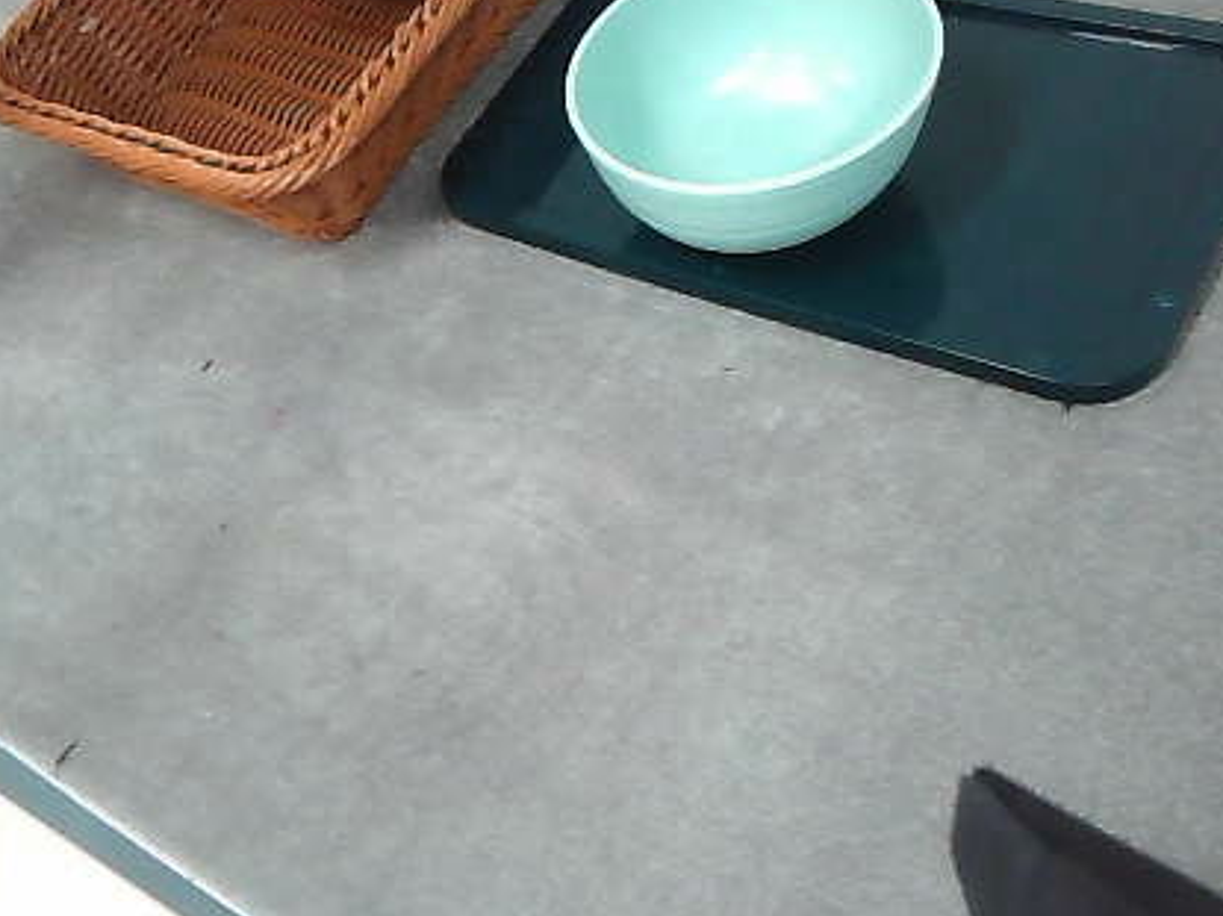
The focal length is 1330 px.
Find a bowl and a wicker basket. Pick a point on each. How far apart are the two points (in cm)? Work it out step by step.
Bowl: pixel (752, 86), depth ≈ 48.2 cm
Wicker basket: pixel (216, 45), depth ≈ 60.6 cm
Offset in the image plane ≈ 22.5 cm
Depth offset = 60.6 − 48.2 = 12.4 cm
Total distance = √(offset in the image plane² + depth offset²) = √(22.5² + 12.4²) = 25.7 cm
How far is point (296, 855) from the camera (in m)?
0.388
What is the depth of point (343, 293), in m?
0.510
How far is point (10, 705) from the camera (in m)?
0.445
